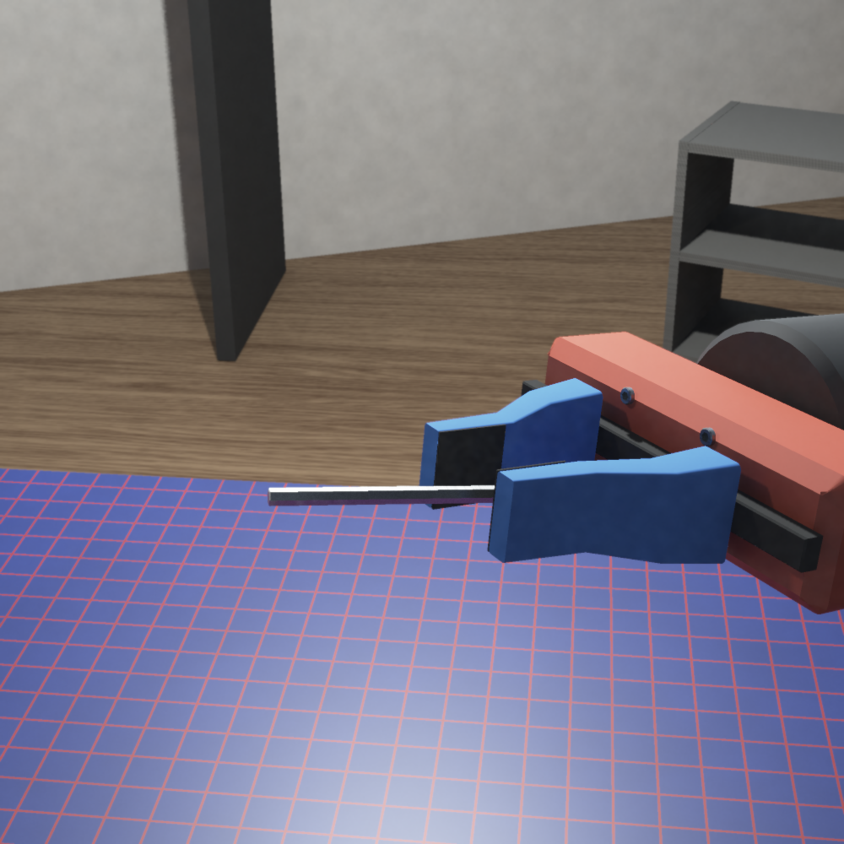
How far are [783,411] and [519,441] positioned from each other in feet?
0.235

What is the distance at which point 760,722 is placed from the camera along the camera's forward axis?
0.664 meters

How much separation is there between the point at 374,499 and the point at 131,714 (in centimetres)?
37.9

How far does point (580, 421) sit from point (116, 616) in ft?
1.398

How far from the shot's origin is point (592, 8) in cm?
320.5

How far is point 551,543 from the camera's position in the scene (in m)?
0.340

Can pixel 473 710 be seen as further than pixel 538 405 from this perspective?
Yes

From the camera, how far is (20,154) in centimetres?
297.2

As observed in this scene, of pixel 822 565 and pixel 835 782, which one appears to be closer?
pixel 822 565

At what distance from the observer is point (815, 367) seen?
37.5cm

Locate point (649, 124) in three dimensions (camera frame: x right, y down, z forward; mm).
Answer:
(554, -724, 3378)

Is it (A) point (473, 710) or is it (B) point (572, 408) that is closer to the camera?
(B) point (572, 408)

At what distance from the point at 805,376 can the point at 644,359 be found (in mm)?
50

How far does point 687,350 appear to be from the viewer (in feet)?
5.791

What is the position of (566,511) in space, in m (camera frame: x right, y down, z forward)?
(0.035, 0.022, 0.338)

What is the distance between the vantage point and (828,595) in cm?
33.8

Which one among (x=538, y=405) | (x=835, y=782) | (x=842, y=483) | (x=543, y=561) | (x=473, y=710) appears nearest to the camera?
(x=842, y=483)

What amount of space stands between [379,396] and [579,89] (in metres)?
1.100

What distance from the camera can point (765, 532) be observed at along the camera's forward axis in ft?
1.113

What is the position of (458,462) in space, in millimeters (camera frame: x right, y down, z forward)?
(10, 10, 362)

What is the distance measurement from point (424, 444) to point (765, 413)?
0.300 ft

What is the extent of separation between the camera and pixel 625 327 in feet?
9.468

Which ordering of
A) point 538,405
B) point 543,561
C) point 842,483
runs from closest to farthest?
point 842,483, point 538,405, point 543,561
